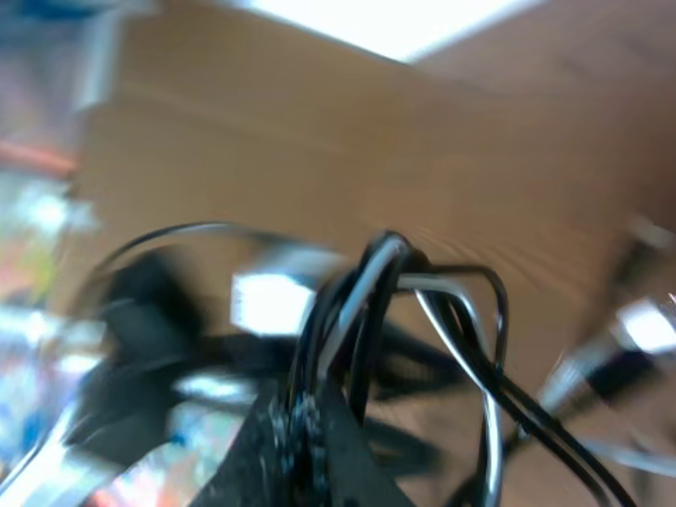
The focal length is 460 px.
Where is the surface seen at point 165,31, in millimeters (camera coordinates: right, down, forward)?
(-357, -458, 904)

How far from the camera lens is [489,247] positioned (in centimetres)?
56.9

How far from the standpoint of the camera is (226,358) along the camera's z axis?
299 millimetres

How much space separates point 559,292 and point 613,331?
0.223 feet

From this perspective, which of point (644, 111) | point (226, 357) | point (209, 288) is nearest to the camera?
point (226, 357)

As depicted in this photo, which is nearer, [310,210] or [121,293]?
[121,293]

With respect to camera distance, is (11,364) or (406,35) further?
(11,364)

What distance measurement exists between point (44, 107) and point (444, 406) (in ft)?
3.118

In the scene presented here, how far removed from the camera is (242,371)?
0.290m

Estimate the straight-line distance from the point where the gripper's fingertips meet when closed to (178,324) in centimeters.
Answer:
21.1

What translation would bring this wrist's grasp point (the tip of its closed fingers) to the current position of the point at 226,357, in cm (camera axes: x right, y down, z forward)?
(-6.5, 3.5, 20.5)

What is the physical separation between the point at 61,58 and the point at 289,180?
21.18 inches

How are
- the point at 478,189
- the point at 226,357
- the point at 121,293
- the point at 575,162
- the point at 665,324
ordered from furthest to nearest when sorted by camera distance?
1. the point at 478,189
2. the point at 575,162
3. the point at 665,324
4. the point at 226,357
5. the point at 121,293

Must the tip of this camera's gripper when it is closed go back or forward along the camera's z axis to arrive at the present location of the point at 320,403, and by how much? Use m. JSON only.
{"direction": "back", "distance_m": 0.017}

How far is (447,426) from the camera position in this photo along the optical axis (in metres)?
0.564

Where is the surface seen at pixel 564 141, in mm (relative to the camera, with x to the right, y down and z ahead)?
(231, -116, 497)

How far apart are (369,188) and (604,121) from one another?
569mm

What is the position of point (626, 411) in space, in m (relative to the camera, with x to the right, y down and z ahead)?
(0.217, 0.121, 0.371)

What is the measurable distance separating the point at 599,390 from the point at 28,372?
1129 millimetres

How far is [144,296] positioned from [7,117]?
2.951ft

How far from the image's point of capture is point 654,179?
0.396m

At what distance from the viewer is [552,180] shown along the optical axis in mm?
499

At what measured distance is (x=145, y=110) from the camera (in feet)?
3.035

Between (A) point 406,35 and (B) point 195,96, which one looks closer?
(A) point 406,35

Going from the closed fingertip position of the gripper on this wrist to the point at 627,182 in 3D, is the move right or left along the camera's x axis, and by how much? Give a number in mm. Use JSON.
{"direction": "right", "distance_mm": 256}

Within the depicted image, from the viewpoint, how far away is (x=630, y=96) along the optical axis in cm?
43.4

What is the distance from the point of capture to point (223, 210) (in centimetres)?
100.3
